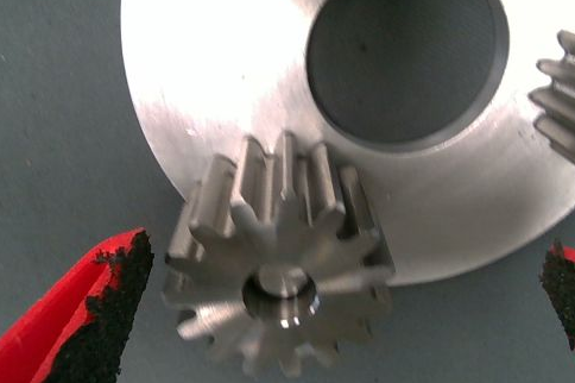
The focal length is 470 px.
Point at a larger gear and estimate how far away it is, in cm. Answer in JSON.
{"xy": [278, 257], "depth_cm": 9.6}
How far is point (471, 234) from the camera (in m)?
0.14
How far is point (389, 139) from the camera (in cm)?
13.0
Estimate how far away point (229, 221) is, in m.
0.10
